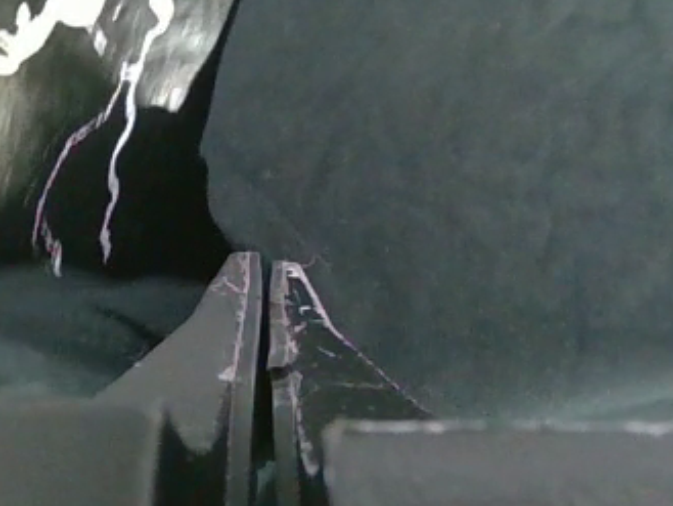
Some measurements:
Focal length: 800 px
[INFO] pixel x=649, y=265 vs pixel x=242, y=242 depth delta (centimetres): 5.7
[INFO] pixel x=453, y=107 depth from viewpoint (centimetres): 22.3
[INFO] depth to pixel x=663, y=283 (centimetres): 27.3
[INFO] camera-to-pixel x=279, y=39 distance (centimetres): 19.7
